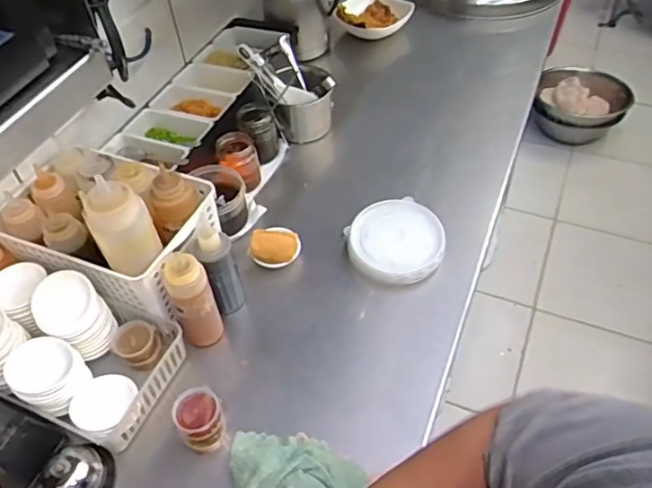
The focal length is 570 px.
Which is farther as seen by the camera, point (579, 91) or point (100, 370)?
point (579, 91)

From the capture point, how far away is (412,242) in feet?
2.691

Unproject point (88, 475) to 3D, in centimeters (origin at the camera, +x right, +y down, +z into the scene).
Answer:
(-26.7, 26.1, 64.4)

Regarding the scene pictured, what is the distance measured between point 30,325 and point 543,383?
139.9 centimetres

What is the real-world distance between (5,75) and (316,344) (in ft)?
1.518

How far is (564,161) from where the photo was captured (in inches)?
82.38

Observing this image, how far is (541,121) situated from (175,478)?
1934 mm

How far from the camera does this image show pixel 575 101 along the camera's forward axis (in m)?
2.173

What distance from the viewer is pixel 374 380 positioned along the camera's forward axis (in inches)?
28.57

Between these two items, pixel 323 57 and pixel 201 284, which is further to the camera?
pixel 323 57

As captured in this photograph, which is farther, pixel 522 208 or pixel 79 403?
pixel 522 208

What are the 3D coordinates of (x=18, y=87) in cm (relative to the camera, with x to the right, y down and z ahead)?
(-25.6, -13.0, 47.7)

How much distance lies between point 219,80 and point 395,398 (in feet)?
2.112

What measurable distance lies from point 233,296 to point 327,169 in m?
0.391

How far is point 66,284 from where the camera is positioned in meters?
0.697

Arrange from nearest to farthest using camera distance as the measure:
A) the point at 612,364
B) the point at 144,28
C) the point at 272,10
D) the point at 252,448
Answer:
the point at 252,448 → the point at 144,28 → the point at 272,10 → the point at 612,364

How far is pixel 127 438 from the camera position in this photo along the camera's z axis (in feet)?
2.191

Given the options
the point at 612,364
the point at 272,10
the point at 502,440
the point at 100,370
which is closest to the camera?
the point at 502,440

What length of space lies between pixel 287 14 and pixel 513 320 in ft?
3.585

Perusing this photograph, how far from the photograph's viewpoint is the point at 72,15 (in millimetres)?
548

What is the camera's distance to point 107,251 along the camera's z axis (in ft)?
2.187

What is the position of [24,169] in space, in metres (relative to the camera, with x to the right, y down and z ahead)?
(-0.412, -0.101, 0.784)

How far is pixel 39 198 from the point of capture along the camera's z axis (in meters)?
0.767
